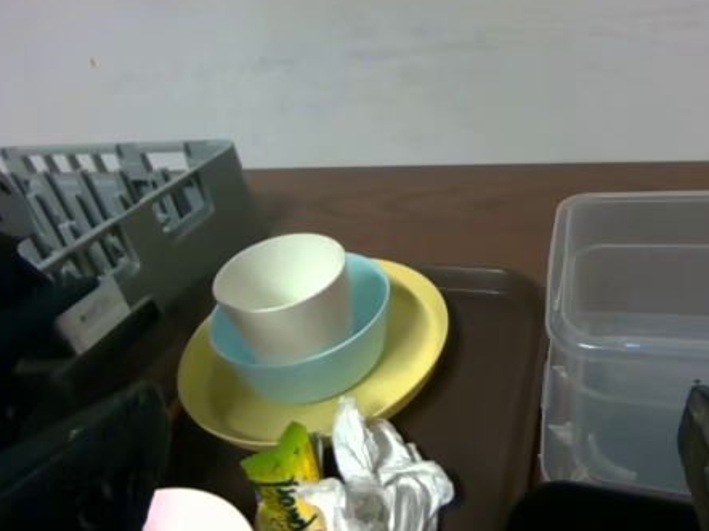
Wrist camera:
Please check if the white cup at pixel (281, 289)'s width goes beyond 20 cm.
no
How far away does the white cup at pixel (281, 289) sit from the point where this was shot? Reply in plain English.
The distance between the lens and the white cup at pixel (281, 289) is 32.1 cm.
